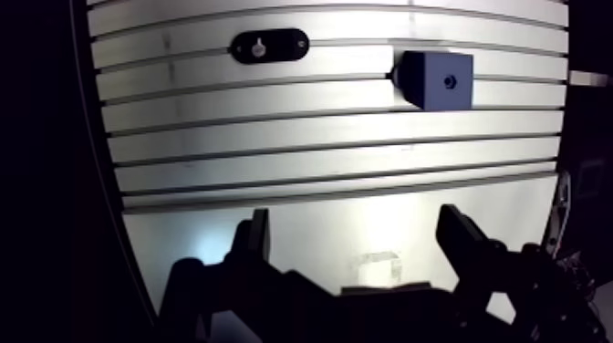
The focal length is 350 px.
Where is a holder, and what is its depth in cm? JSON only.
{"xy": [268, 46], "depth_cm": 44.0}
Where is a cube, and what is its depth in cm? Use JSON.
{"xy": [439, 80], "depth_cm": 40.9}
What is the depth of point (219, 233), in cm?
53.7
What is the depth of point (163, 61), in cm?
45.4
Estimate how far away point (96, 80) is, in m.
0.45
